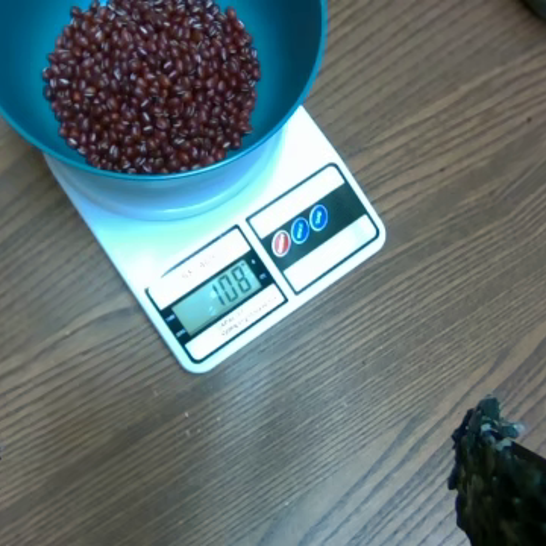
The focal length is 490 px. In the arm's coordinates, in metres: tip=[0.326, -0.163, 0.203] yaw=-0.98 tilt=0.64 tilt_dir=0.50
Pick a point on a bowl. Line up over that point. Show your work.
Bowl: pixel (293, 61)
Where the gripper would land: (200, 391)
Gap right in the picture ≈ 0.043 m
Gap up in the picture ≈ 0.171 m
Picture right, in the arm's axes = (cos(yaw), sin(yaw)) = (cos(-0.98), sin(-0.98)) = (0.557, -0.830)
Picture up, in the arm's axes = (-sin(yaw), cos(yaw)) = (0.830, 0.557)
Move = gap right × picture right + gap up × picture up = 0.043 × (0.557, -0.830) + 0.171 × (0.830, 0.557) = (0.166, 0.060) m
New position = tip + move = (0.326, -0.163) + (0.166, 0.060) = (0.492, -0.103) m
Distance to move = √(0.166² + 0.060²) = 0.177 m
Lined up before moving (within 0.02 m)? 0.177 ≥ 0.02, so no
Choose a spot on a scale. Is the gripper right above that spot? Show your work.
Scale: pixel (323, 160)
Where the gripper would land: (200, 391)
Gap right in the picture ≈ 0.073 m
Gap up in the picture ≈ 0.141 m
Picture right, in the arm's axes = (cos(yaw), sin(yaw)) = (cos(-0.98), sin(-0.98)) = (0.557, -0.830)
Picture up, in the arm's axes = (-sin(yaw), cos(yaw)) = (0.830, 0.557)
Move = gap right × picture right + gap up × picture up = 0.073 × (0.557, -0.830) + 0.141 × (0.830, 0.557) = (0.158, 0.018) m
New position = tip + move = (0.326, -0.163) + (0.158, 0.018) = (0.484, -0.145) m
Distance to move = √(0.158² + 0.018²) = 0.159 m
Lined up (within 0.02 m)? 0.159 ≥ 0.02, so no
